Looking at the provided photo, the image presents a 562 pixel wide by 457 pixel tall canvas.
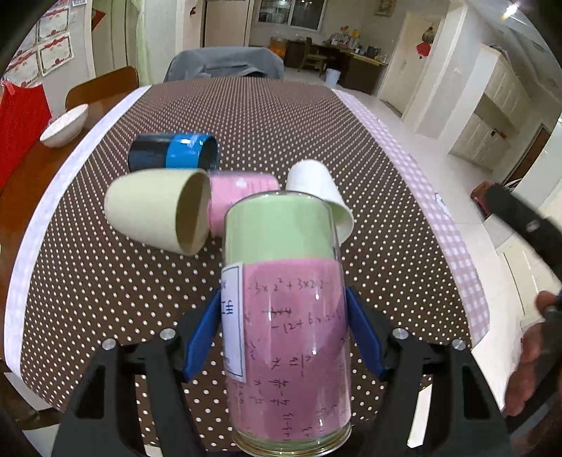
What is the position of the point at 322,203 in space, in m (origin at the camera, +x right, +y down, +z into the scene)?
(0.020, -0.015, 0.104)

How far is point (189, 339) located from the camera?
0.226 ft

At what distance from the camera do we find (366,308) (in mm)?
87

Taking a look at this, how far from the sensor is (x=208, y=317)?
0.085m

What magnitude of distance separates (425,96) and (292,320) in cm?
343.1

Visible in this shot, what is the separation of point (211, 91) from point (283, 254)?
0.548 m

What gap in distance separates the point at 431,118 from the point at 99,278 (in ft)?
11.889

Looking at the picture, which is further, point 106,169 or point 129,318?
point 106,169

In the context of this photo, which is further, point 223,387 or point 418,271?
point 418,271

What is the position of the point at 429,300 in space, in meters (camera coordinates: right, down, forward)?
(0.171, 0.076, 0.203)

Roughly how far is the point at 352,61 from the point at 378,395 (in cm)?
408.1

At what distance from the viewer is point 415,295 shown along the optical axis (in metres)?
0.207

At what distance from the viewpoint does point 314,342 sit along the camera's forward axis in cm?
7.6

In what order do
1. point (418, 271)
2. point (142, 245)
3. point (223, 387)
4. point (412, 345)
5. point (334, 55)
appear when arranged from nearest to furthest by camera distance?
point (412, 345), point (223, 387), point (142, 245), point (418, 271), point (334, 55)

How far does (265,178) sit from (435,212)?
29.4cm

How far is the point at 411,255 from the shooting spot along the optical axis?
23.7cm

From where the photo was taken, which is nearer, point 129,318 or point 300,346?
point 300,346

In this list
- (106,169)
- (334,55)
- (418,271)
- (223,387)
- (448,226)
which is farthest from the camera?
(334,55)

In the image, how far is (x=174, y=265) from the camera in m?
0.190

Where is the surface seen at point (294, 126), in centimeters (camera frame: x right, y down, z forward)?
(2.3, -20.2, 36.8)

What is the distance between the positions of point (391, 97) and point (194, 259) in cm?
429.1

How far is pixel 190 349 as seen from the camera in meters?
0.065

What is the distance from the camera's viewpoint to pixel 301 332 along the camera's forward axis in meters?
0.076
